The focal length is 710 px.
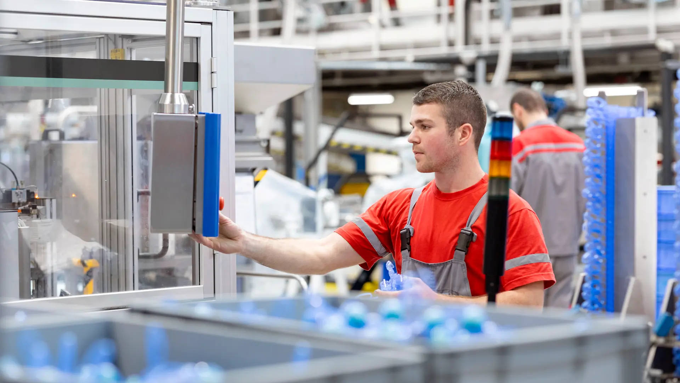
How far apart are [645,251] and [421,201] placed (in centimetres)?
229

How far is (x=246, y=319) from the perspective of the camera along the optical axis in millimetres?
1063

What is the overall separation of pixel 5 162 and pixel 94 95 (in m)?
0.31

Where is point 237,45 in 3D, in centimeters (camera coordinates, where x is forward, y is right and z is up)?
(253, -36, 52)

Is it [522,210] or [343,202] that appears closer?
[522,210]

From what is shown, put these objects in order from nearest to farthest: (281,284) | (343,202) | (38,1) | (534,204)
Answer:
1. (38,1)
2. (534,204)
3. (281,284)
4. (343,202)

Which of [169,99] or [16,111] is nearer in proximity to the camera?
[169,99]

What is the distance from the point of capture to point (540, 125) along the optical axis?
14.8 feet

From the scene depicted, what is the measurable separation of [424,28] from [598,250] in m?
5.21

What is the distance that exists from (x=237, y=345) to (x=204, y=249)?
3.70 ft

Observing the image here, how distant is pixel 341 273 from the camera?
591 centimetres

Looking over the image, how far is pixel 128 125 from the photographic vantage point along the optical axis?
210cm

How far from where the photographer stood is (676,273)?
3836mm

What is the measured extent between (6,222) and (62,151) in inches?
12.1

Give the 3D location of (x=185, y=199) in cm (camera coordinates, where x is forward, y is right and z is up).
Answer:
(146, -32, -2)

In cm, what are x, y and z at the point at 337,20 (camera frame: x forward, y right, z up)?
(908, -3, 217)

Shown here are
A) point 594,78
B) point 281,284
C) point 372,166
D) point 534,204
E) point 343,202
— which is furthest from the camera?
point 372,166

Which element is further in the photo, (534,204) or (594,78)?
(594,78)

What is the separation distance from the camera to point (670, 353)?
3.96m

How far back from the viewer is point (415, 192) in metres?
2.19

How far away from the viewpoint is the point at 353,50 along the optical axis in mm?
9398

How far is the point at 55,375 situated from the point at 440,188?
141 cm

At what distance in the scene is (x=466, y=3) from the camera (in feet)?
26.9
